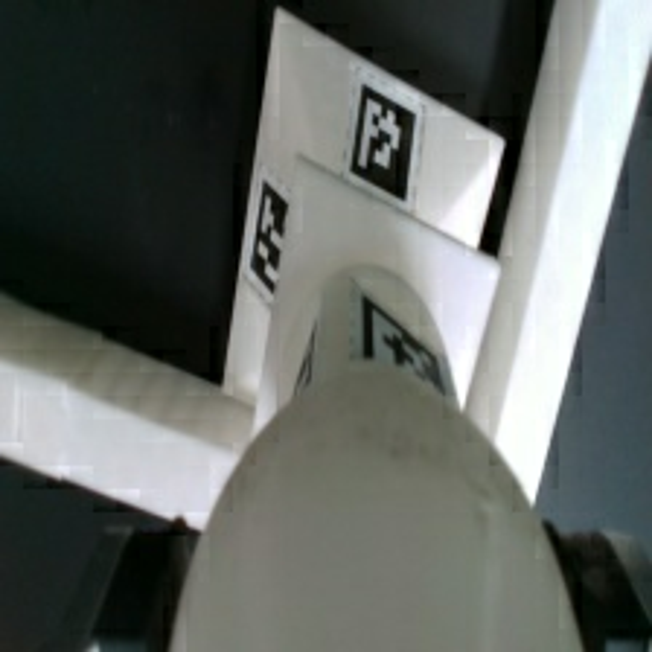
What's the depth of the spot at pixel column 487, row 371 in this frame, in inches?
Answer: It's roughly 7 inches from the lens.
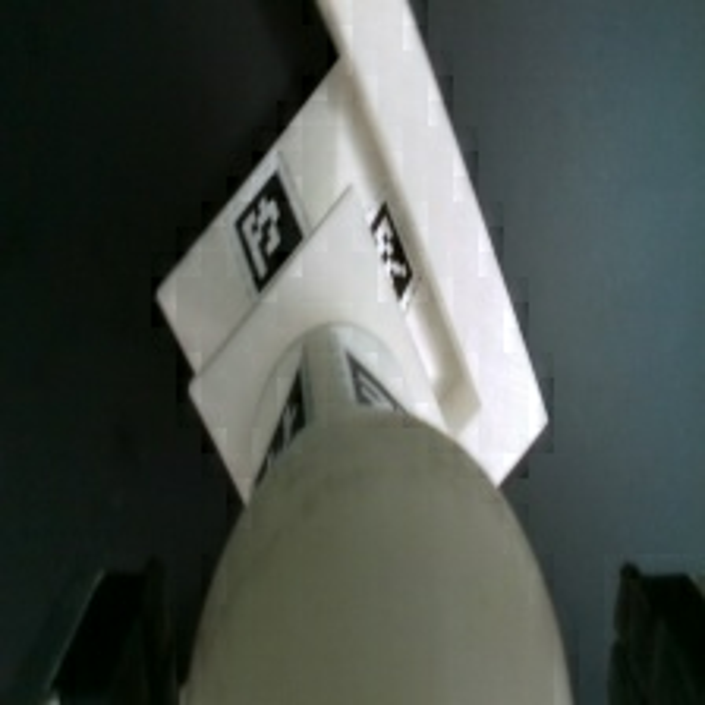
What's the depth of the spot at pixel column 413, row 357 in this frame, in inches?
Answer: It's roughly 6 inches from the lens.
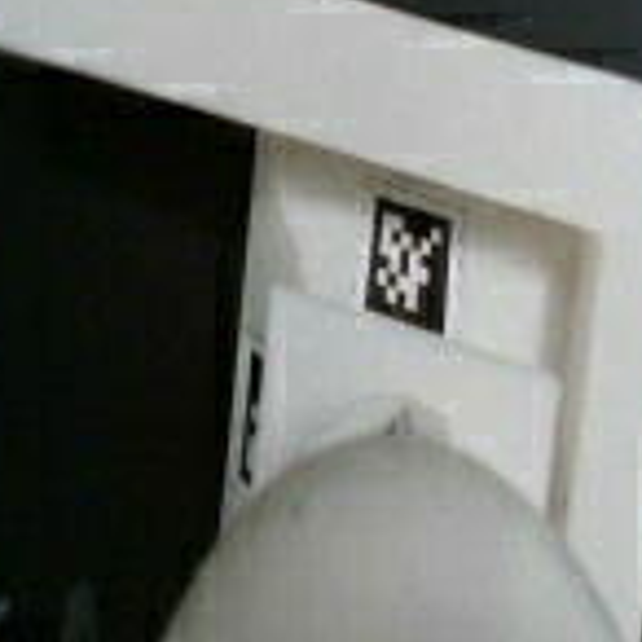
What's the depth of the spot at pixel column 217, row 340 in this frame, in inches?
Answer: It's roughly 8 inches from the lens.
